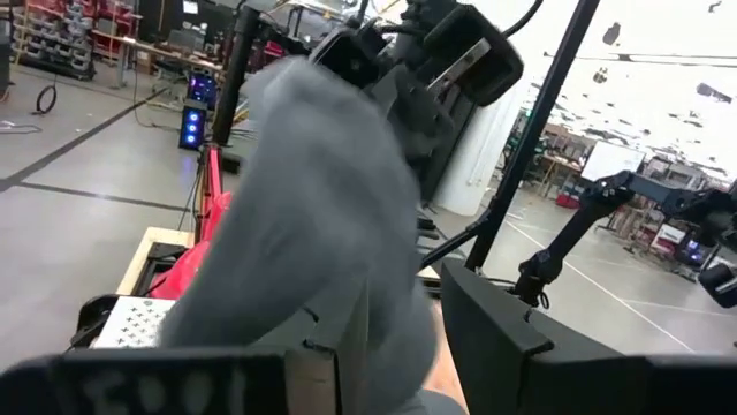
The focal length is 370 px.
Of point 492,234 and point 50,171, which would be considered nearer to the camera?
point 492,234

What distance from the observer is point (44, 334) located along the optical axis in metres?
1.377

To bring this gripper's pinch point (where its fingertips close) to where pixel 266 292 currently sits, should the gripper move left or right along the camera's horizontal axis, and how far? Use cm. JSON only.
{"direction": "left", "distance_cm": 4.2}

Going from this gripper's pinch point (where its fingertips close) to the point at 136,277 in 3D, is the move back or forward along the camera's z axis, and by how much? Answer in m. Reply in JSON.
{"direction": "forward", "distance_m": 0.547}

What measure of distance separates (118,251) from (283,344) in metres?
2.303

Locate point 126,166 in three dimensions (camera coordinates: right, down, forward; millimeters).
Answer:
(-1902, -338, 2855)

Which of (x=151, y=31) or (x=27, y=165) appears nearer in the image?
(x=27, y=165)

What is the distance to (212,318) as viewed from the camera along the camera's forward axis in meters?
0.111

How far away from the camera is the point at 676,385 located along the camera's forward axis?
0.115ft

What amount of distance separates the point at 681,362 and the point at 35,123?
4294 millimetres

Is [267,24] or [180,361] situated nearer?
[180,361]

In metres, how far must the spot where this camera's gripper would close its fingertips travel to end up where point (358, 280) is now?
0.023

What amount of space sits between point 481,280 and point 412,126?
17.5cm

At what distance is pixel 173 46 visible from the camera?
14.495ft

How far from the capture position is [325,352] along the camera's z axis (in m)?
0.059

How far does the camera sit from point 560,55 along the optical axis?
793 mm

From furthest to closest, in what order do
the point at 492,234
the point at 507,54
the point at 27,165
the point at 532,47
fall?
the point at 532,47 > the point at 27,165 > the point at 492,234 > the point at 507,54

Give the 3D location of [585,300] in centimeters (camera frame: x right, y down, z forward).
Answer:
(187.5, 79.0, 325.2)

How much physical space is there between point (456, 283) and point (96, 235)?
2448 millimetres

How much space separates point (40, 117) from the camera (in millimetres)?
3286

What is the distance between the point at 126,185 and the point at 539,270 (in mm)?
2731

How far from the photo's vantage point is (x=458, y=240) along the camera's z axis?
92.1 cm

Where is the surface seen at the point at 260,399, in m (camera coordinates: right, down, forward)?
(-0.011, 0.018, 0.036)

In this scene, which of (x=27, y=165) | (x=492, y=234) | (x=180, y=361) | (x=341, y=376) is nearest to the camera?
(x=180, y=361)

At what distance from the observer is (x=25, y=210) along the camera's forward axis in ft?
6.659

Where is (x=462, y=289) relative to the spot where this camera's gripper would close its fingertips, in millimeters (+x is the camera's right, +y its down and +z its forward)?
(11, -1, -24)

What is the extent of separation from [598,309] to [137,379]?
3.775 metres
